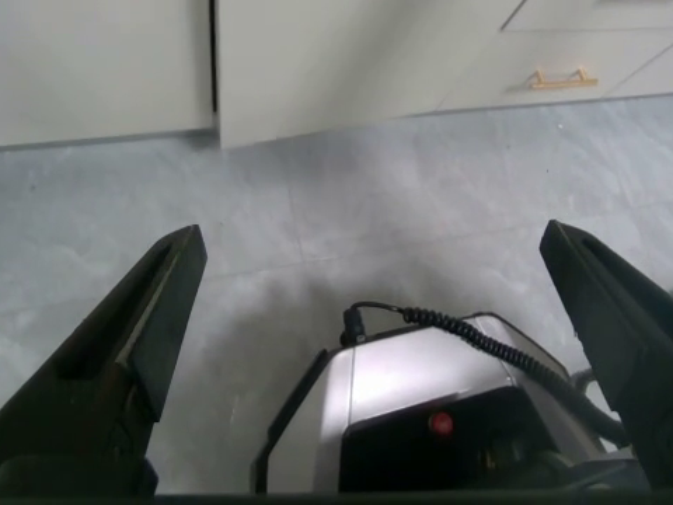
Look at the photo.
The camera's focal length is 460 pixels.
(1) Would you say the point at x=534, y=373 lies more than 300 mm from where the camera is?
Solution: Yes
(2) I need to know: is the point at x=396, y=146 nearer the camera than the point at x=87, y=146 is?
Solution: No
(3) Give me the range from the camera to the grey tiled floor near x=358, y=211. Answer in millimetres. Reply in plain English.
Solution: In this image, the depth of the grey tiled floor near x=358, y=211 is roughly 882 mm.
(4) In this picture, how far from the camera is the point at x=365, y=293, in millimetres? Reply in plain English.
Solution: From where the picture was taken, the point at x=365, y=293 is about 843 mm away.
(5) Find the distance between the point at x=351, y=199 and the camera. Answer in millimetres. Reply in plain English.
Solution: Looking through the camera, the point at x=351, y=199 is about 885 mm away.
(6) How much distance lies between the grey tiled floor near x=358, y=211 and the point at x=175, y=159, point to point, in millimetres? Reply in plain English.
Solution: The distance separating the grey tiled floor near x=358, y=211 and the point at x=175, y=159 is roughly 343 mm.
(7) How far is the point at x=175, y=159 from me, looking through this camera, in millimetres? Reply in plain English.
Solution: From the lens, the point at x=175, y=159 is about 814 mm away.
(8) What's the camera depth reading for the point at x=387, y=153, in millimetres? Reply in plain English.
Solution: In this image, the depth of the point at x=387, y=153 is roughly 923 mm.
